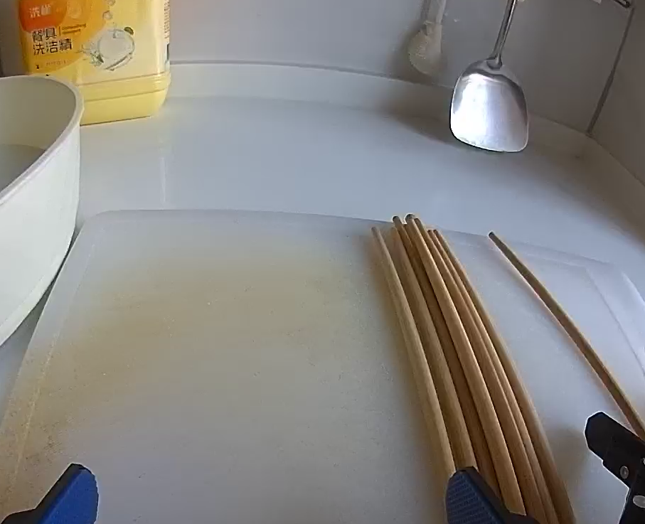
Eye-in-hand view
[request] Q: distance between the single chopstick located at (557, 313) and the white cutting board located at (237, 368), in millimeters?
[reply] 186
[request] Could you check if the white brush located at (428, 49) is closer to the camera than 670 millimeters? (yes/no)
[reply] yes
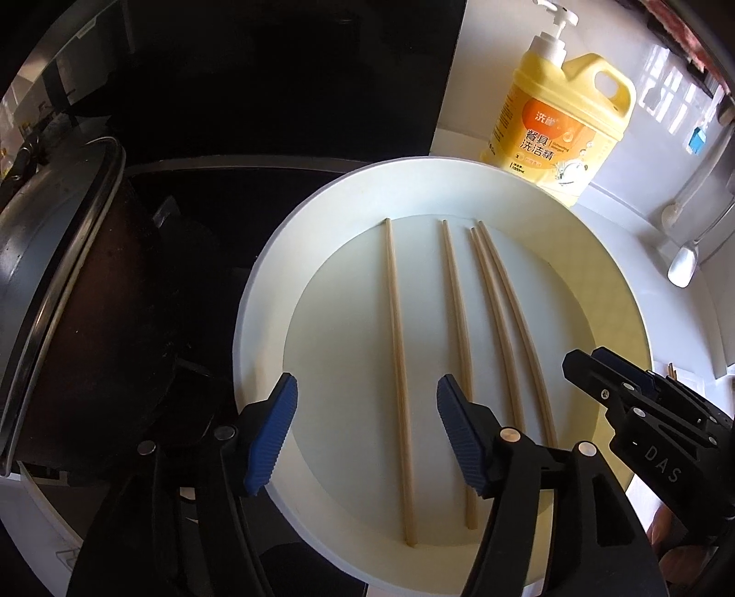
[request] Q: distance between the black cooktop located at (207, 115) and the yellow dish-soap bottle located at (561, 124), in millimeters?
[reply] 378
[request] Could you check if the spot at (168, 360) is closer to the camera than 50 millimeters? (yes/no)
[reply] no
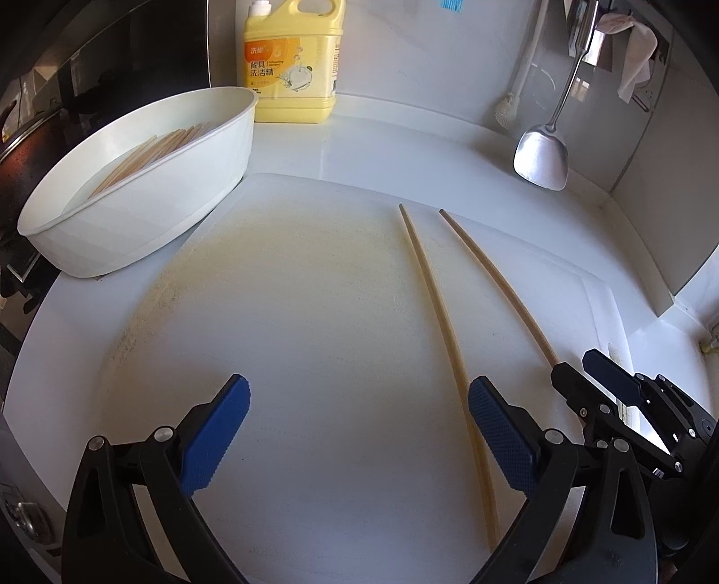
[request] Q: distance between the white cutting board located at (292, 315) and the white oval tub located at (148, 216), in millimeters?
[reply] 123
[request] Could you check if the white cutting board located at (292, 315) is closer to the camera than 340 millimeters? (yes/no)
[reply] yes
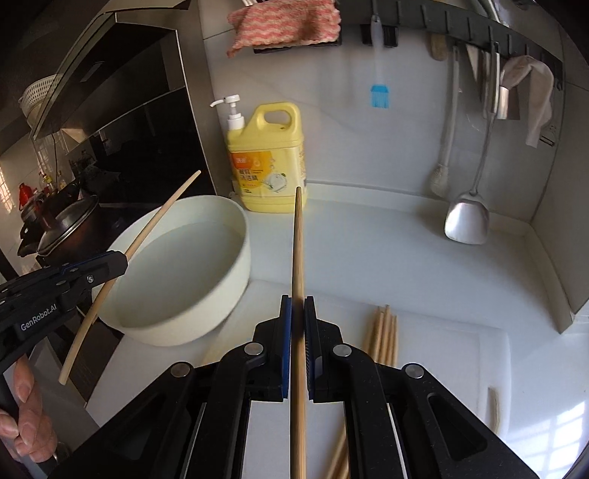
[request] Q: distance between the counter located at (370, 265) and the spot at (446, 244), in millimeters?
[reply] 162
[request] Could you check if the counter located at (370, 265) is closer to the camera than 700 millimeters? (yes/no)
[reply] yes
